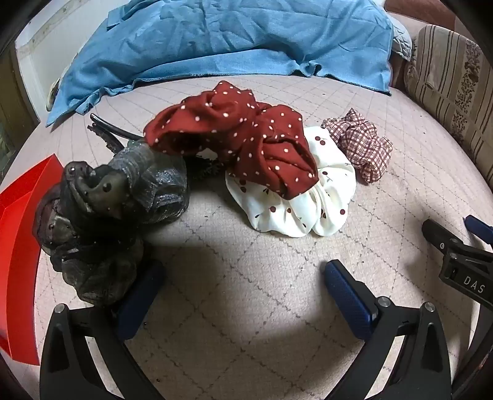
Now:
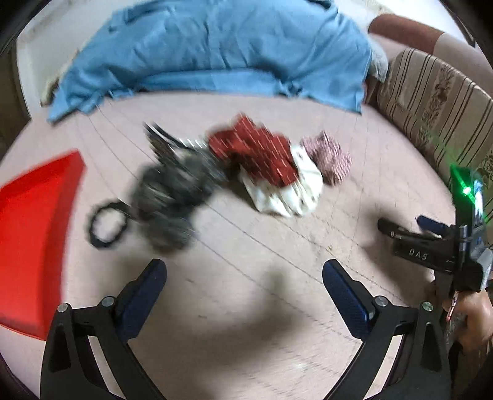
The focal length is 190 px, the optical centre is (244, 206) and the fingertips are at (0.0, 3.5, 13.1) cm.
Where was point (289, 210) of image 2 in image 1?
[303, 228]
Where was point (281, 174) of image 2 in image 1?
[279, 169]
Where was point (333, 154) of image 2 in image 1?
[368, 139]
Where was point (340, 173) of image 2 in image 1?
[378, 164]
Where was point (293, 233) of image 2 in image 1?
[308, 263]
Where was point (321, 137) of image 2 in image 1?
[350, 118]
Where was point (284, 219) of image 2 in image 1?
[295, 241]
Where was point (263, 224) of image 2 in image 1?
[267, 246]
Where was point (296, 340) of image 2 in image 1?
out of view
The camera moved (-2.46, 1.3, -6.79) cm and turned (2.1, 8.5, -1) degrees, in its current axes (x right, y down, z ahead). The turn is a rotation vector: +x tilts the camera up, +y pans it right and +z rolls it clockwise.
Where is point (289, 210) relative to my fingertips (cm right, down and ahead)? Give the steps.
Same point in image 1: (303, 228)
Lens distortion: small
Without the rotation = (303, 228) rotated by (-2.1, -8.5, 1) degrees = (273, 235)
Disparity in y = 235 − 210 = 25 px
Pixels from centre = 235 − 206 = 29 px
Depth = (focal length × move down − pixels from centre × move ahead) / disparity = (190 × 1.3 − 29 × (-6.79)) / 25 = (247 − (-196.91)) / 25 = 443.91 / 25 = 17.8 cm
Right of the camera ≈ 4.3 cm
Down from the camera ≈ 0.5 cm
Offset = (right, down, depth) − fingertips = (4.3, 0.5, 17.8) − (0.0, 3.5, 13.1) = (4.3, -3.0, 4.7) cm
If I closed now, would that point be between the fingertips? no
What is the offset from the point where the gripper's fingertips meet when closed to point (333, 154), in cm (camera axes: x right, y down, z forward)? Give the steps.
Same point in image 1: (368, 139)
Lens distortion: too large to triangulate
Estimated depth ≈ 22.0 cm
Right of the camera ≈ 11.5 cm
Down from the camera ≈ -6.7 cm
Offset = (right, down, depth) − fingertips = (11.5, -6.7, 22.0) − (0.0, 3.5, 13.1) = (11.5, -10.2, 8.9) cm
If I closed now, would that point be between the fingertips? no
